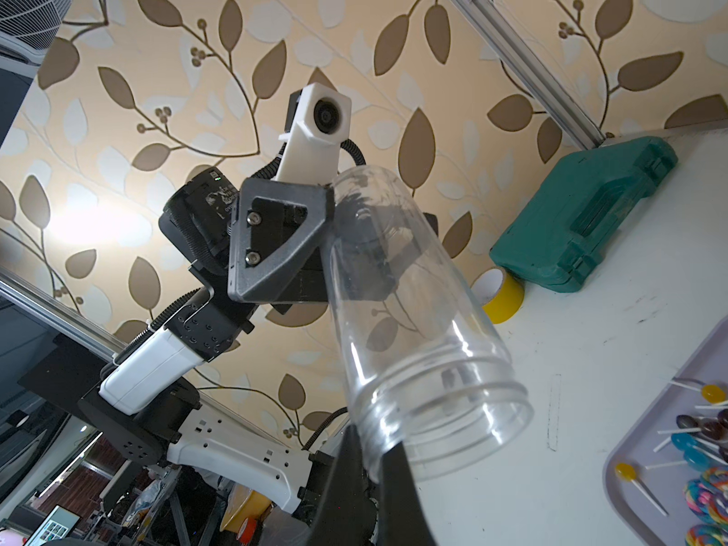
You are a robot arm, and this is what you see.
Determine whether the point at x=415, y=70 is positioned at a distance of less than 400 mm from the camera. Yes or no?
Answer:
No.
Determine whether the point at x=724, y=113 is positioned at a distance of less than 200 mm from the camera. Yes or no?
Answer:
No.
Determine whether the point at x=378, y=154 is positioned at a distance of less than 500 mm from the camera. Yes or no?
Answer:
No.
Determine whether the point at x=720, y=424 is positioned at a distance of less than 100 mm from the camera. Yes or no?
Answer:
No.
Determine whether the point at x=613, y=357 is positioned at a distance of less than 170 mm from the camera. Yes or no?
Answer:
No.
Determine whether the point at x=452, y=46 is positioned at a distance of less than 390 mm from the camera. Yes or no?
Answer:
No.
